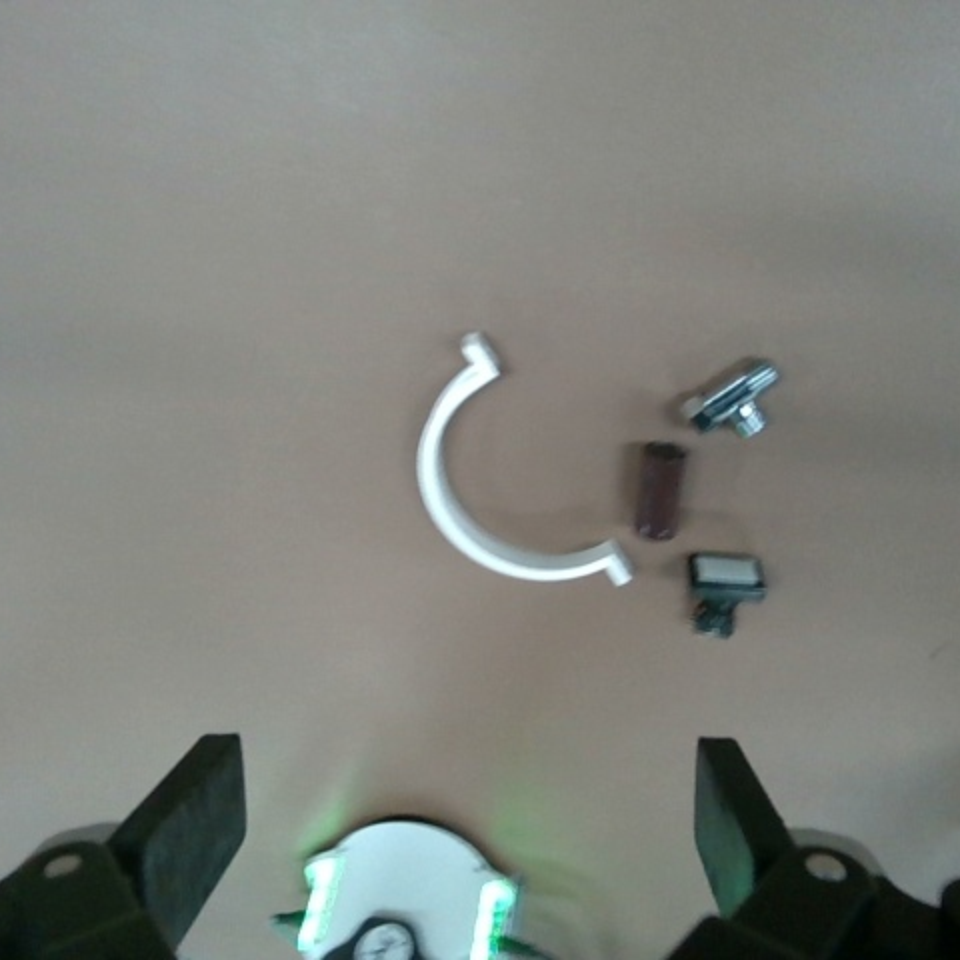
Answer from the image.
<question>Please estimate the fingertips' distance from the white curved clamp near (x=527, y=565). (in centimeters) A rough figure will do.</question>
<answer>roughly 38 centimeters</answer>
